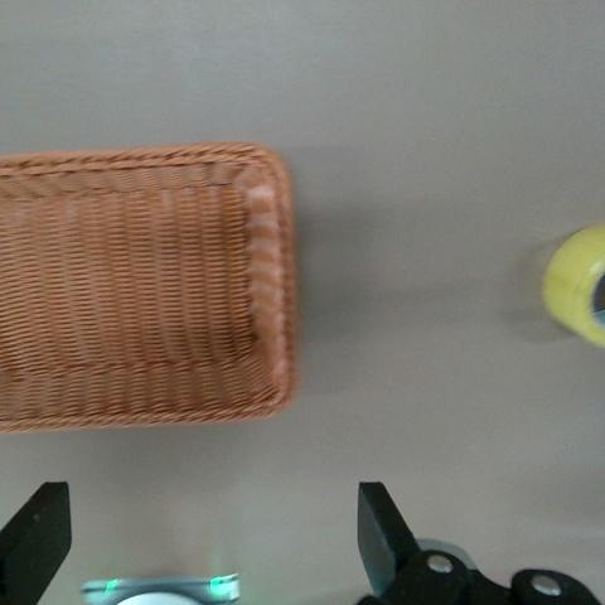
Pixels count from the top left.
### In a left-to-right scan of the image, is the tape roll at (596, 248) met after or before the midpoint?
after

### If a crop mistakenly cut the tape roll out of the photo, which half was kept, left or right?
left

